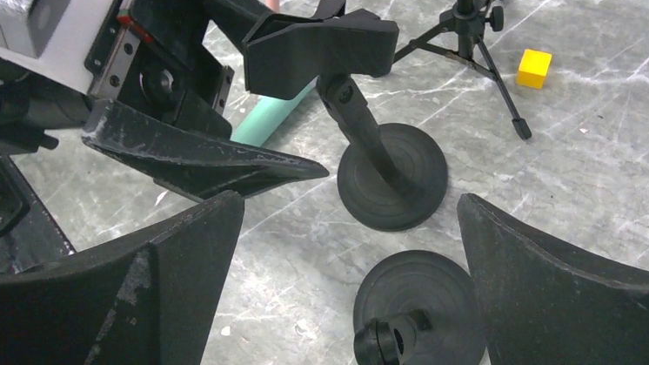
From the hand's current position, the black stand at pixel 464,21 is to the right.
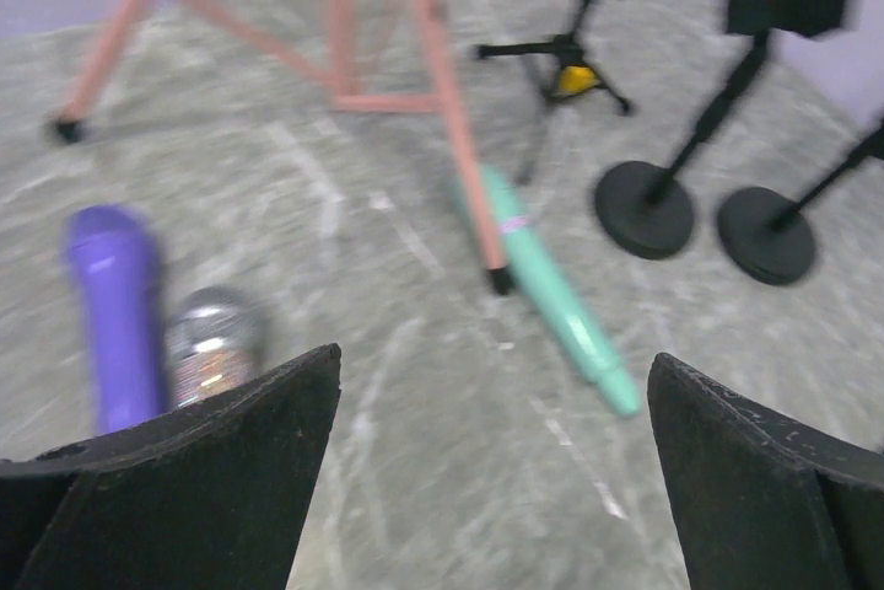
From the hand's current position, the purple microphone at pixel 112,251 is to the left.
